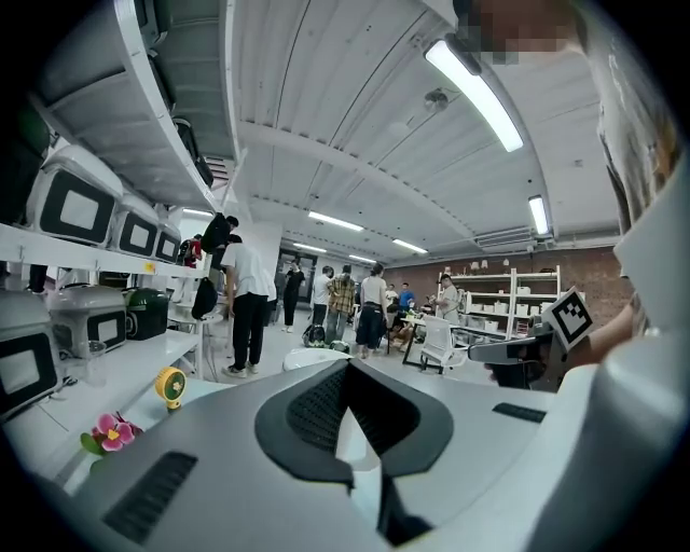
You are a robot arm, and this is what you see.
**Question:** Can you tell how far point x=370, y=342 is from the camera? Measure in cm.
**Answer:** 243.6

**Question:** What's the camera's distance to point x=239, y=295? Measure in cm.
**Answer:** 136.2

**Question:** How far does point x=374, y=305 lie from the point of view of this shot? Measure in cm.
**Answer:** 248.1

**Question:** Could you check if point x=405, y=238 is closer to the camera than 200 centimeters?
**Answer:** No.

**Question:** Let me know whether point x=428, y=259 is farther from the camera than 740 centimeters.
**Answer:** No.

